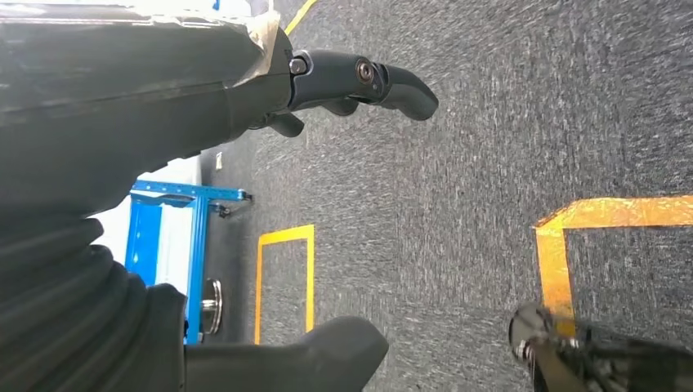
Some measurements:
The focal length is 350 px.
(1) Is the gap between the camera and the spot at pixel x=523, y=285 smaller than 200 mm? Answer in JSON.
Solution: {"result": false}
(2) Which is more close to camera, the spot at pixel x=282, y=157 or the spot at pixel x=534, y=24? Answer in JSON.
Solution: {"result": "spot at pixel x=534, y=24"}
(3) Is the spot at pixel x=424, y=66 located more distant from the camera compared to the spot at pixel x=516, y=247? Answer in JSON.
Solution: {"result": true}
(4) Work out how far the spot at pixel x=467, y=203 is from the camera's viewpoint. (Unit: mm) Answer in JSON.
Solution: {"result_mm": 616}
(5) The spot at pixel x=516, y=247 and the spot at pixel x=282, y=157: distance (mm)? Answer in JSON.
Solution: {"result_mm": 766}
